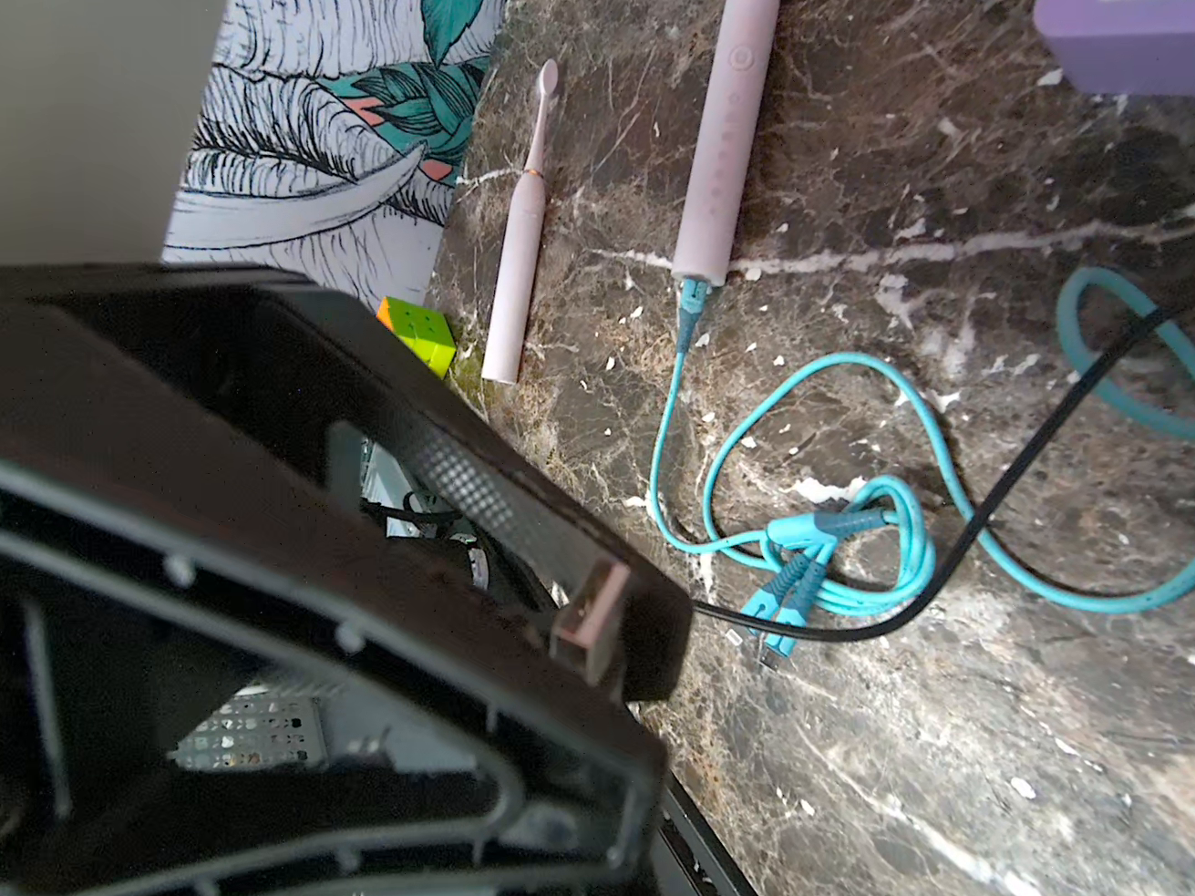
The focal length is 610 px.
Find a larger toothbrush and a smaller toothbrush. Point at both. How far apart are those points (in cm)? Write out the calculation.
Larger toothbrush: at (733, 87), depth ~ 26.2 cm
Smaller toothbrush: at (518, 249), depth ~ 40.3 cm
Offset across the image ~ 10.7 cm
Depth offset = 40.3 - 26.2 = 14.1 cm
Total distance = sqrt(offset across the image**2 + depth offset**2) = sqrt(10.7**2 + 14.1**2) = 17.7 cm
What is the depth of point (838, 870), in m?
0.203
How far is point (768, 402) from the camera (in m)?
0.243
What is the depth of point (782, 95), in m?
0.265
